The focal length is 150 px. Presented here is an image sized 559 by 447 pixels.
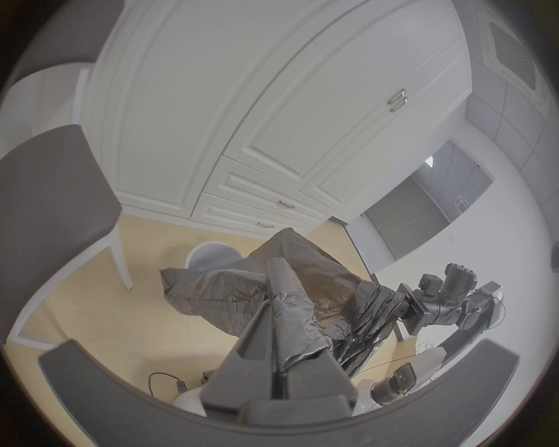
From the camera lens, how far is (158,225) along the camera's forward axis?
1.947ft

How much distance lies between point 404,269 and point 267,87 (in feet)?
7.918

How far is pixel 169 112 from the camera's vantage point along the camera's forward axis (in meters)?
0.293

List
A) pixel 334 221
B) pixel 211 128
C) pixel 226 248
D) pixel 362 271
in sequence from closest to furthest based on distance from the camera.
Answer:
pixel 211 128, pixel 226 248, pixel 362 271, pixel 334 221

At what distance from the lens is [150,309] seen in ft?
1.286

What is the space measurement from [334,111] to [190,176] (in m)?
0.556

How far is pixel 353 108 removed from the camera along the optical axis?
42.4 cm

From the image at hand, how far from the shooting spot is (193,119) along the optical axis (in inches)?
13.23

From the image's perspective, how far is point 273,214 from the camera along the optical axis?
0.816 metres

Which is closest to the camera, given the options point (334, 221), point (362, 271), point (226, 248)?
point (226, 248)

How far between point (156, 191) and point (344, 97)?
2.478 feet

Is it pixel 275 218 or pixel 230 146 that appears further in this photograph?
pixel 275 218

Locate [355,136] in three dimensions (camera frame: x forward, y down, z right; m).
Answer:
(0.528, -0.364, 0.318)

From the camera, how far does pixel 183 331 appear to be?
1.397 ft

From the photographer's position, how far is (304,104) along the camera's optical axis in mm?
389

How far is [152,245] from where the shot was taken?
52.8 cm

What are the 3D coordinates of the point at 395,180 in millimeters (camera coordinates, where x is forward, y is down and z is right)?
(1923, -681, 1805)

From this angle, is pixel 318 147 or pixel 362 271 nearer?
pixel 318 147

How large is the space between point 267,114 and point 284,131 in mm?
83

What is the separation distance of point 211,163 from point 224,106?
19.6 centimetres

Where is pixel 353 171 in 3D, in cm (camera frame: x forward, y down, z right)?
(70.0, -27.1, 37.8)

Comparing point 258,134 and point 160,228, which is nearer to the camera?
point 258,134

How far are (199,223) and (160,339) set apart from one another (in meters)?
0.534
